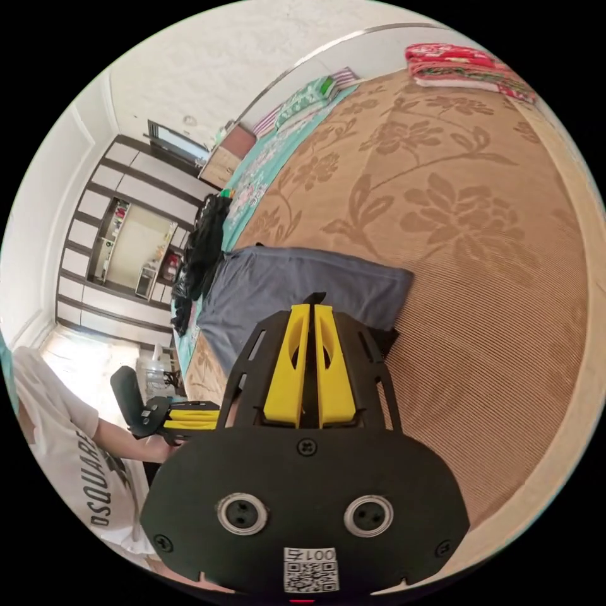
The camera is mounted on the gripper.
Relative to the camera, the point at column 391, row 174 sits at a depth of 13 inches.
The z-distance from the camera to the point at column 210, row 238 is 38 inches.
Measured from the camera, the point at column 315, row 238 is 17 inches away.
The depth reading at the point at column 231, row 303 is 25 inches.
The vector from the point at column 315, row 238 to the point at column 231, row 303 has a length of 16 inches.
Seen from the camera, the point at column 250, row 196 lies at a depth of 36 inches.
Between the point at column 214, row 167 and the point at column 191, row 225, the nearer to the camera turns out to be the point at column 214, row 167.
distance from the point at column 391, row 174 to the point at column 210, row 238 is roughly 41 inches
